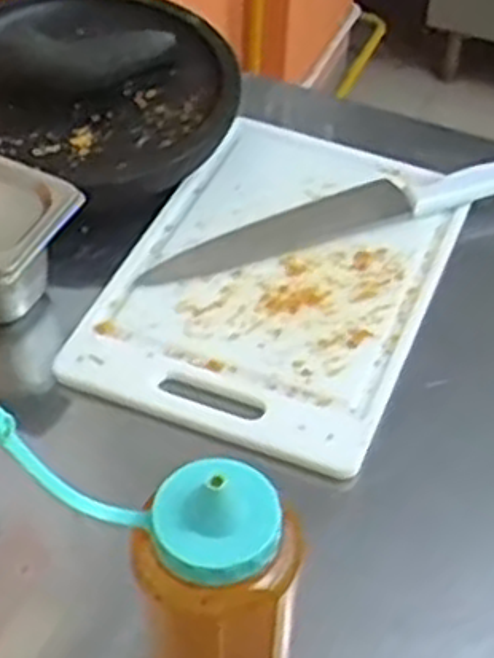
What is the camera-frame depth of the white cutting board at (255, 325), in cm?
86.9
